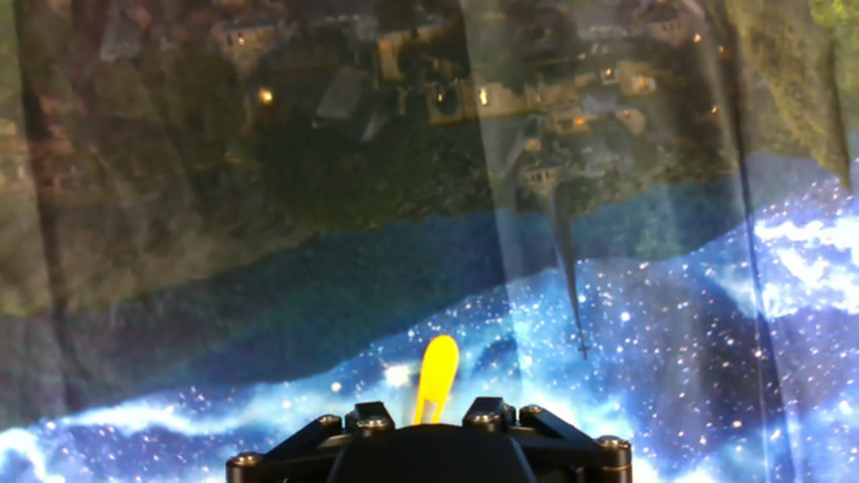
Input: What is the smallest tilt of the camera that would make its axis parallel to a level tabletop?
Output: 84°.
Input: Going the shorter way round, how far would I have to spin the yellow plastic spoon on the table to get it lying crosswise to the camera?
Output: 81°.
